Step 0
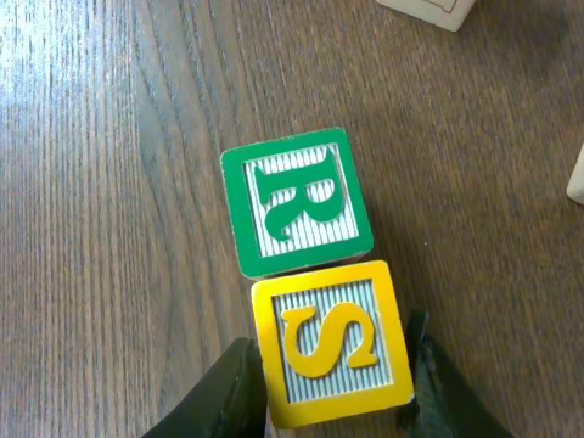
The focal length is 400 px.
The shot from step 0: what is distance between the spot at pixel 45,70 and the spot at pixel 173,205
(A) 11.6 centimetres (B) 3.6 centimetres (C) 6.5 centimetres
C

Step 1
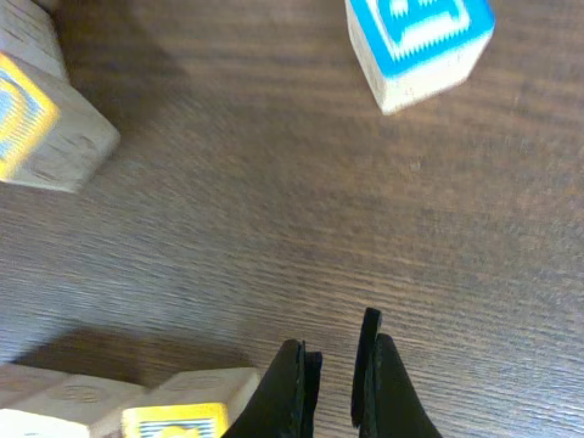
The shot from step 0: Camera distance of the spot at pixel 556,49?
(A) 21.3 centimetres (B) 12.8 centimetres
B

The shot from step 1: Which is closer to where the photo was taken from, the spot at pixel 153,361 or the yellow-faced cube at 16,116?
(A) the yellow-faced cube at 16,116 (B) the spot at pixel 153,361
A

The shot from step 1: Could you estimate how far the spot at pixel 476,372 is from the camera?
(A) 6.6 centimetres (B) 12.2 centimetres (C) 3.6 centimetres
B

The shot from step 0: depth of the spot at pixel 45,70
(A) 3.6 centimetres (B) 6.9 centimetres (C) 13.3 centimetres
C

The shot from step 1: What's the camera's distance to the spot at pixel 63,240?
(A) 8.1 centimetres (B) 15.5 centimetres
B

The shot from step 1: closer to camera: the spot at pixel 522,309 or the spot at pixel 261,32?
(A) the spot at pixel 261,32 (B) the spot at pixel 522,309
B

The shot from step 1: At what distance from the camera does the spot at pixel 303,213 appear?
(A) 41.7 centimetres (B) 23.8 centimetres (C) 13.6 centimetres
C

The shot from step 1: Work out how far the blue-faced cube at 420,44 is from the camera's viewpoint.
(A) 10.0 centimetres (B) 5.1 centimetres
A

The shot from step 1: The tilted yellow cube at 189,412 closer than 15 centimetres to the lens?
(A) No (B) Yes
B

